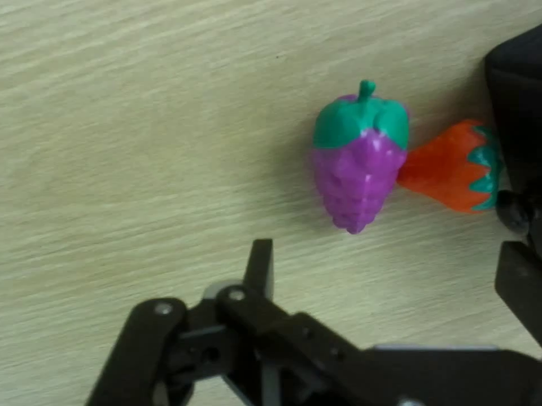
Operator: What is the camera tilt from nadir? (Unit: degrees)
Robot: 27
